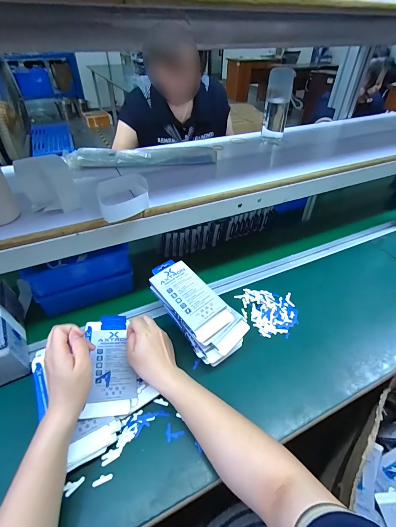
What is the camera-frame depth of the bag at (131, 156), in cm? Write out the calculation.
Opposite edges: (64, 158), (217, 154)
True span parallel to the image plane: about 34.2 cm
Apparent span = sqrt((217 - 64)^2 + (158 - 154)^2) = 153 px
Focal length: about 270 px
Distance = focal length * true span / apparent span = 270 * 34.2 / 153 = 60.4 cm
